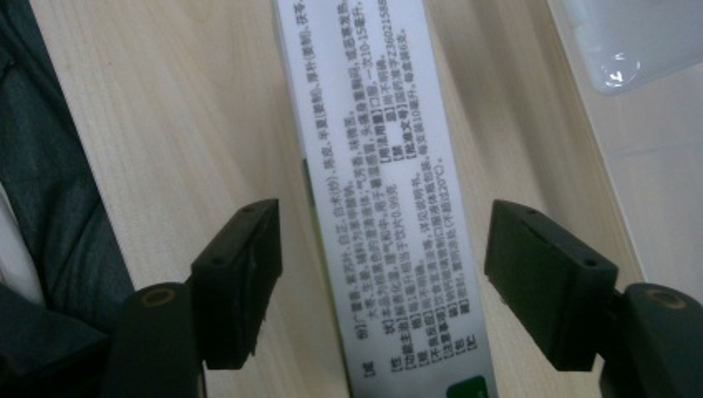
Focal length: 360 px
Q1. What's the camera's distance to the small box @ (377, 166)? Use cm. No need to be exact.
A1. 7 cm

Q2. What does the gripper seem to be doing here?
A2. It seems to be lining up to grasp the object between its open jaws.

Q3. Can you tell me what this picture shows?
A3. A long white box printed with Chinese text lies on a light wood surface between two black gripper jaws, with a translucent plastic container at the right and dark fabric at the left.

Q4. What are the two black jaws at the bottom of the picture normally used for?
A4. Gripping and picking up objects

